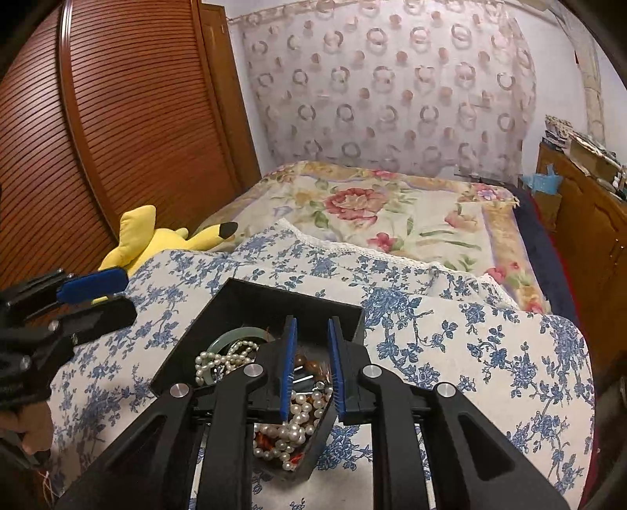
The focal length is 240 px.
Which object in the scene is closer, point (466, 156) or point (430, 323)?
point (430, 323)

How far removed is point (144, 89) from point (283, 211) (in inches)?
32.15

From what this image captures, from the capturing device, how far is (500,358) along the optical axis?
0.526 ft

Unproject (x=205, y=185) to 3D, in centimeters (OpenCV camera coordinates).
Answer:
(-51.6, -38.0, 104.0)

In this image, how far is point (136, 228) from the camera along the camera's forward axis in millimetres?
509

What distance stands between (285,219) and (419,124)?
138.8 cm

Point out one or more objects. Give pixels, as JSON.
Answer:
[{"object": "wooden slatted door", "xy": [97, 118]}]

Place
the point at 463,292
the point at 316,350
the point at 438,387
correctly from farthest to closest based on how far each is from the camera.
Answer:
the point at 463,292
the point at 316,350
the point at 438,387

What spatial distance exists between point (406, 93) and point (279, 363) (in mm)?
1919

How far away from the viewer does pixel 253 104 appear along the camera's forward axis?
1.768 metres

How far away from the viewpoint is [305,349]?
0.691 feet

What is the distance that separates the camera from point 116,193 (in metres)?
0.622

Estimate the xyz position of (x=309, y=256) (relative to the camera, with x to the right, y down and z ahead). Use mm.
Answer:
(-8, -22, 649)

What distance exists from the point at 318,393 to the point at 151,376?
0.190m

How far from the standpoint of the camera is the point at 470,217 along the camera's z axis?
31.26 inches

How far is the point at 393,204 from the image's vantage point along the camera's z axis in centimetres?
93.9

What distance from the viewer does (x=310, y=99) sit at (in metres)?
1.620

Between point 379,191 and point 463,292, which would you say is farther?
point 379,191
